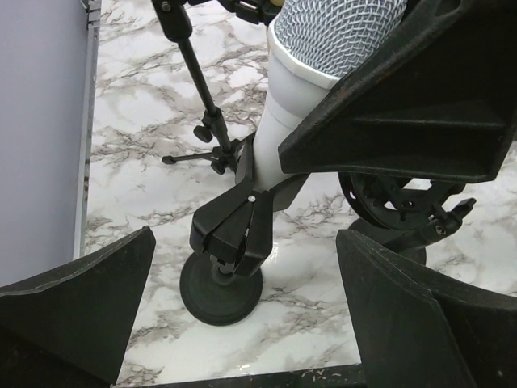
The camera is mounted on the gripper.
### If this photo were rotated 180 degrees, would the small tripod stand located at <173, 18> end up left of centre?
no

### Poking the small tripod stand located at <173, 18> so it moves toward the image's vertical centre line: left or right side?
left

